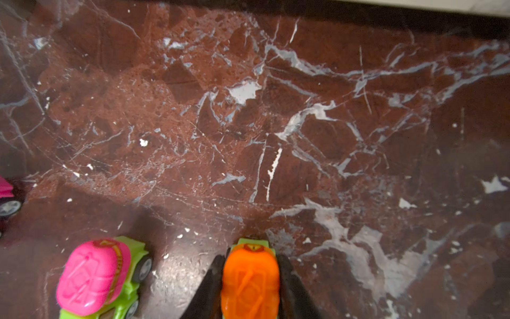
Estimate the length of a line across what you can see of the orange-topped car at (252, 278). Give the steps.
Real size: about 2.5 cm
Edge pixels: (222, 278), (279, 278)
Size in pixels = 279 - 222 = 57 px
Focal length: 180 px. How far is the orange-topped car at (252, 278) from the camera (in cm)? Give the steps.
Distance from the camera = focal length * real size / size in pixels = 180 * 2.5 / 57 = 7.9 cm
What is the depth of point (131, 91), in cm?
13.3
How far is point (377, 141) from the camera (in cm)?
11.3
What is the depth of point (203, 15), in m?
0.14
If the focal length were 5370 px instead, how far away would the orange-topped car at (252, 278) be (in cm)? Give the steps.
Distance from the camera = focal length * real size / size in pixels = 5370 * 2.5 / 57 = 235.5 cm
